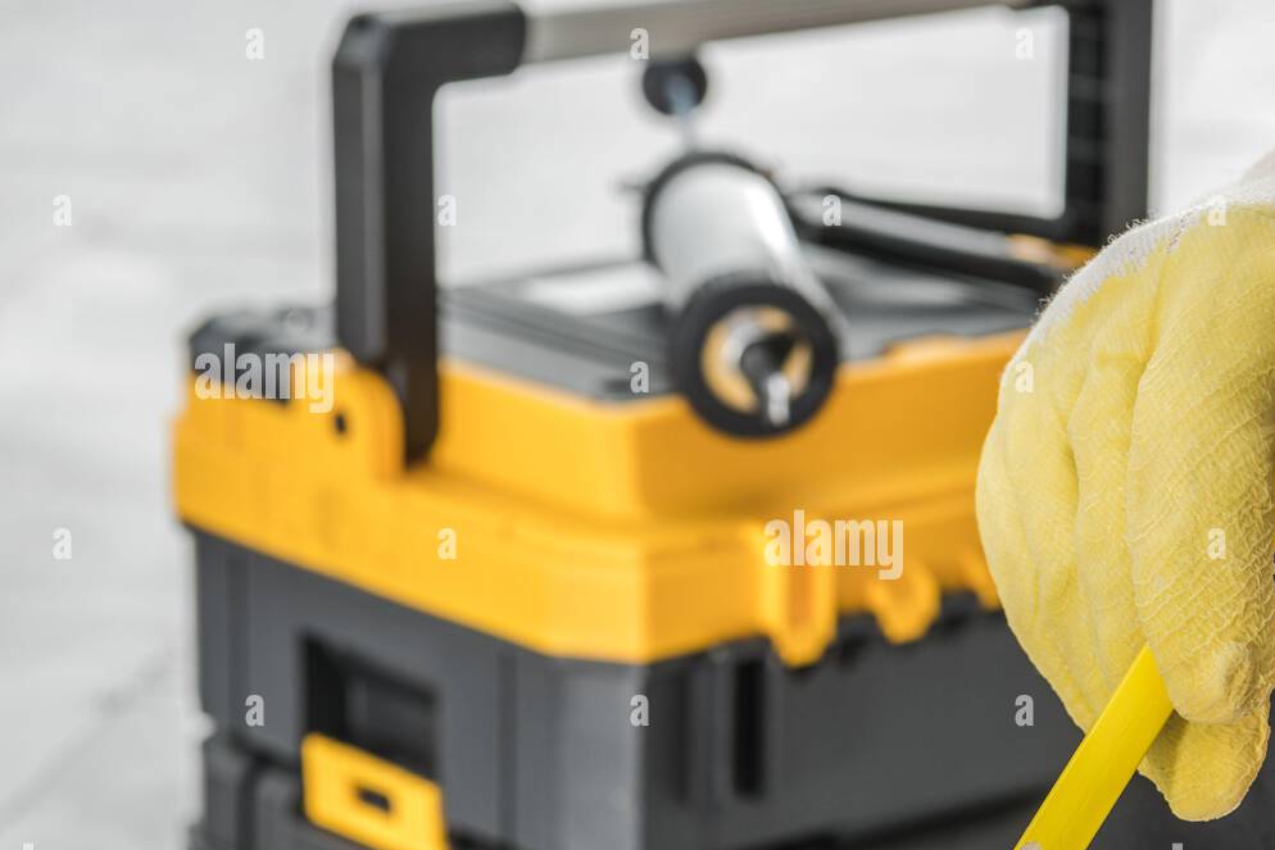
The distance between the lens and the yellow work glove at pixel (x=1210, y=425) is 1.03 metres.
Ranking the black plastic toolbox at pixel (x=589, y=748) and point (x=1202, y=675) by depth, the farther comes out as the black plastic toolbox at pixel (x=589, y=748).
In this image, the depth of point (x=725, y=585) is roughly 1.60 metres.
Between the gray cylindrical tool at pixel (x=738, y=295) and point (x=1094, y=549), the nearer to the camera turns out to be point (x=1094, y=549).
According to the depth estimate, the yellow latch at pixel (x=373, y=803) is 1.74 metres from the camera.
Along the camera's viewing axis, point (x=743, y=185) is 1.75 metres out.
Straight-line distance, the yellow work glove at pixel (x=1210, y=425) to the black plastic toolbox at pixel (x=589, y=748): 0.62 metres.
